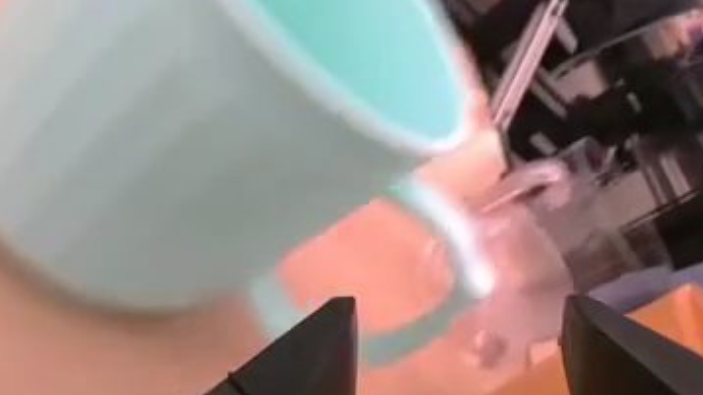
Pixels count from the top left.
What's the depth to the spot at pixel [189, 144], in meters? Roughly is fine.
0.11 meters
What's the depth to the spot at pixel [389, 270], in meters? Roughly is fine.
0.26 meters
What's the depth to the spot at pixel [323, 128], in meters? Roughly is fine.
0.10 meters
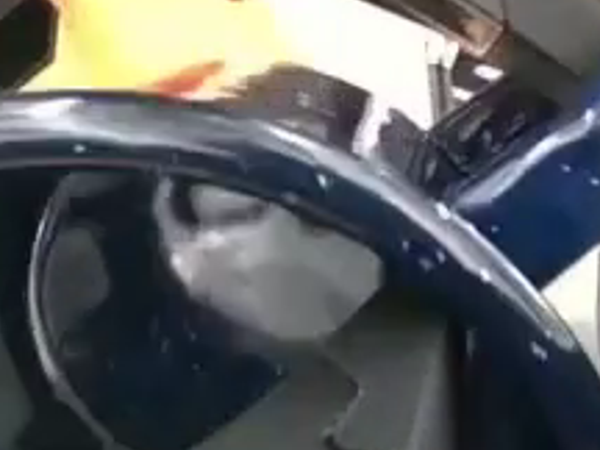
What's the depth to the spot at pixel [545, 248], in meters? Roughly is fine.
0.10 meters
What's the depth to the spot at pixel [34, 445], in meters? Roughly is fine.
0.14 meters
What's the depth to the spot at pixel [365, 404], in meters? Roughly is fine.
0.07 meters
